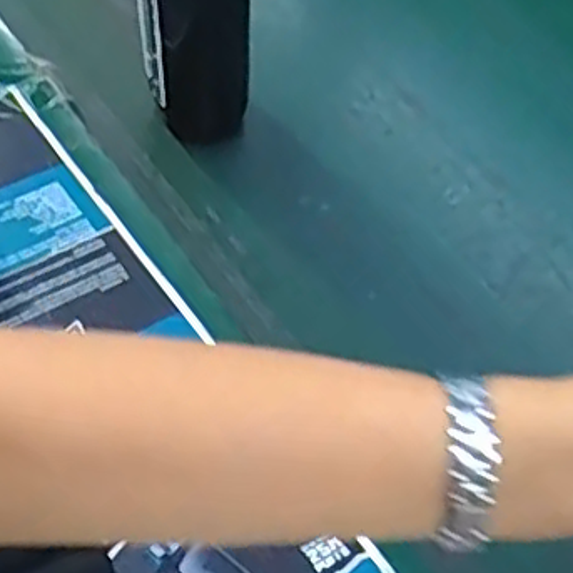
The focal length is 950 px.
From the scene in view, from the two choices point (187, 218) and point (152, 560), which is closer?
point (152, 560)

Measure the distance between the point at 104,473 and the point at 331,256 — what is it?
0.972 ft

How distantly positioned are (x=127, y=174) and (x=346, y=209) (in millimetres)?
137

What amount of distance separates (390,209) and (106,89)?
21.2 centimetres

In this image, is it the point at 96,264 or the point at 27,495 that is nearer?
the point at 27,495

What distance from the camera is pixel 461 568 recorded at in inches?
17.43

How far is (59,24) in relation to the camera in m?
0.678

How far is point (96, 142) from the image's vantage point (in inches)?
23.32

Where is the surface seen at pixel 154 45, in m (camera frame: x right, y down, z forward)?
(-0.079, -0.143, 0.579)

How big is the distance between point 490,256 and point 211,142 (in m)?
0.191

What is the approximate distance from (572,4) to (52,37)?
0.398 metres

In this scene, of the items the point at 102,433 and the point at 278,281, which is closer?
the point at 102,433

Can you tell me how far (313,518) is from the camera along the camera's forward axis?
32.3 cm

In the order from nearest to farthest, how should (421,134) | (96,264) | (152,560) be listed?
(152,560) < (96,264) < (421,134)

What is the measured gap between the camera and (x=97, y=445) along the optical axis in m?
0.290

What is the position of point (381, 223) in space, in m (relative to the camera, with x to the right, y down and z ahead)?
(0.058, -0.038, 0.595)

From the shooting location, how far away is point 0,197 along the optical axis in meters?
0.560

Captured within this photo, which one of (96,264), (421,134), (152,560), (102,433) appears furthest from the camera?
(421,134)

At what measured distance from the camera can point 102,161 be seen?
1.925ft

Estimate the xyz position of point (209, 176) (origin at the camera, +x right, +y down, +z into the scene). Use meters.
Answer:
(-0.049, -0.070, 0.612)

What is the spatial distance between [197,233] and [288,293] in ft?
0.224

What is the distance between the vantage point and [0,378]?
0.913 feet

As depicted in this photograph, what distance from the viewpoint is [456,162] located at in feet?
2.093
